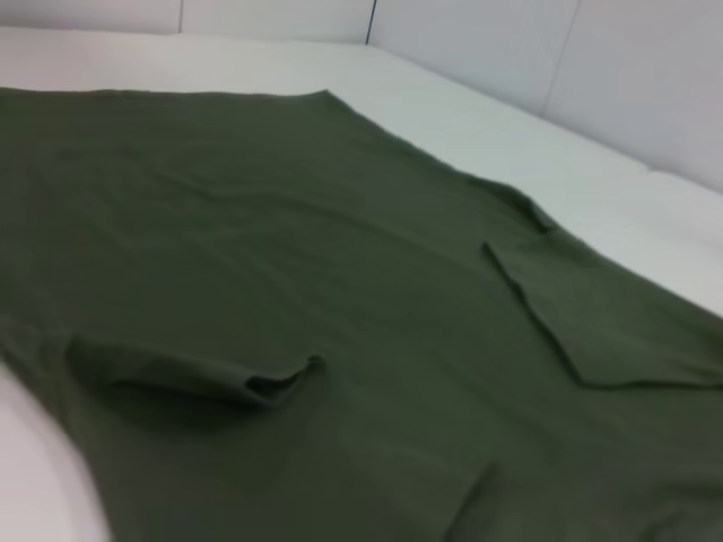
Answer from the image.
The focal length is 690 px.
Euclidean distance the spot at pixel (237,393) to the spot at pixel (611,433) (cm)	21
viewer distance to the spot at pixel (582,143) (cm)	97
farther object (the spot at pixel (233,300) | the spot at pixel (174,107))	spot at pixel (174,107)
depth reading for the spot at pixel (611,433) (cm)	38
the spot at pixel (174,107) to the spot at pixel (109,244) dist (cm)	31
